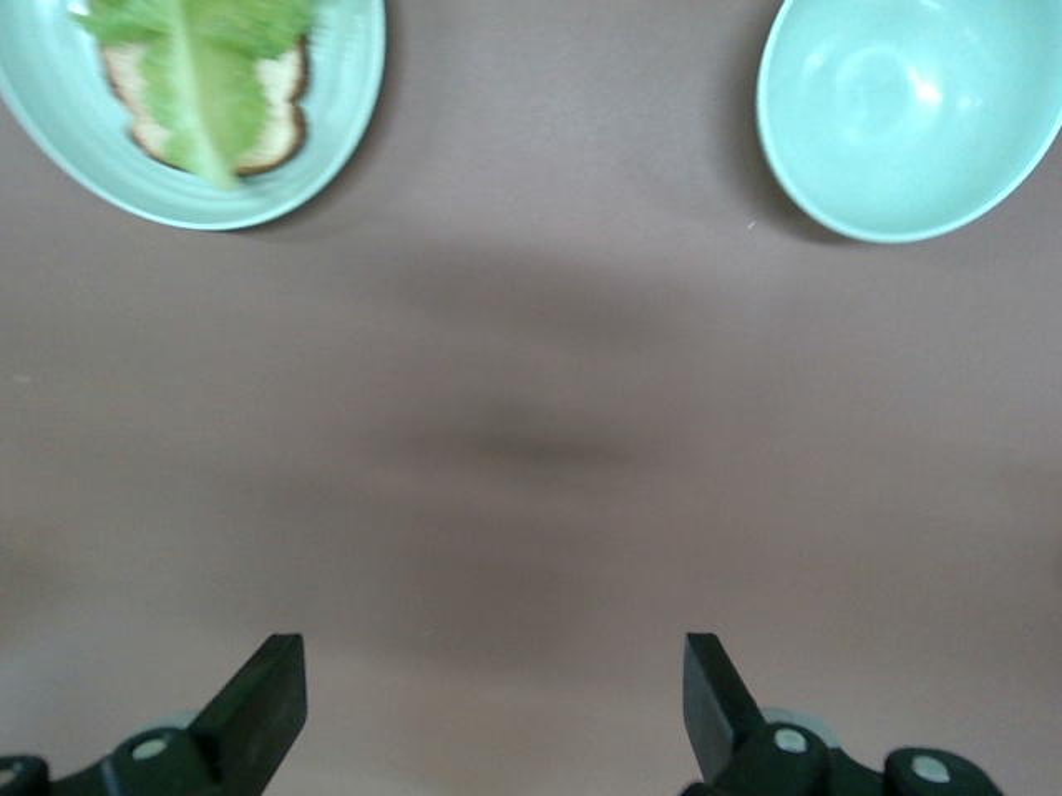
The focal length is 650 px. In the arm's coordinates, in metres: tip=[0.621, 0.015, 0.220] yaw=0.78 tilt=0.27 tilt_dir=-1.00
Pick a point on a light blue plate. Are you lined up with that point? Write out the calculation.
Light blue plate: pixel (53, 87)
Where the gripper would land: (538, 378)
Offset right in the image ≈ -0.246 m
Offset up in the image ≈ 0.161 m
Image right, in the arm's axes = (cos(yaw), sin(yaw)) = (cos(0.78), sin(0.78)) = (0.711, 0.703)
Image up, in the arm's axes = (-sin(yaw), cos(yaw)) = (-0.703, 0.711)
Move = offset right × image right + offset up × image up = -0.246 × (0.711, 0.703) + 0.161 × (-0.703, 0.711) = (-0.288, -0.058) m
New position = tip + move = (0.621, 0.015) + (-0.288, -0.058) = (0.333, -0.043) m
Length of the move = √((-0.288)² + (-0.058)²) = 0.294 m
Lined up (within 0.02 m)? 0.294 ≥ 0.02, so no
